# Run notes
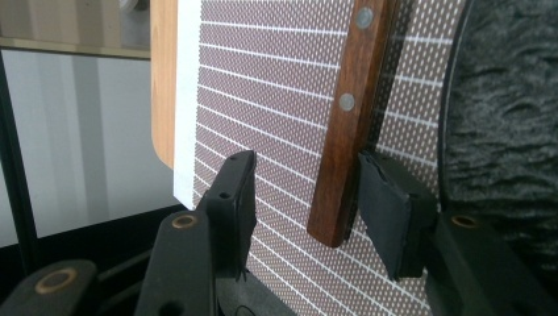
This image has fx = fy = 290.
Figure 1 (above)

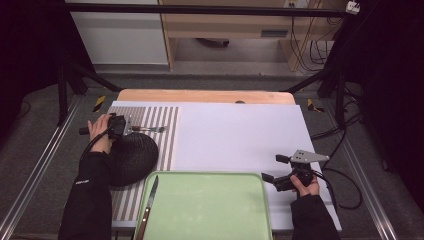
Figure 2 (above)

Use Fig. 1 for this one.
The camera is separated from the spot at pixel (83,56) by 99.6 centimetres.
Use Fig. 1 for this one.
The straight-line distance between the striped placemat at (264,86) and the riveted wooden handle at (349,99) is 7.0 centimetres.
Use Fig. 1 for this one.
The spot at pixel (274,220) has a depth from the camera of 15.8 centimetres.
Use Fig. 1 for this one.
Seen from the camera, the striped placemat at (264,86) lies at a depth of 14.7 centimetres.
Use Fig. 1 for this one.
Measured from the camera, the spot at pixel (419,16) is 9.2 centimetres away.
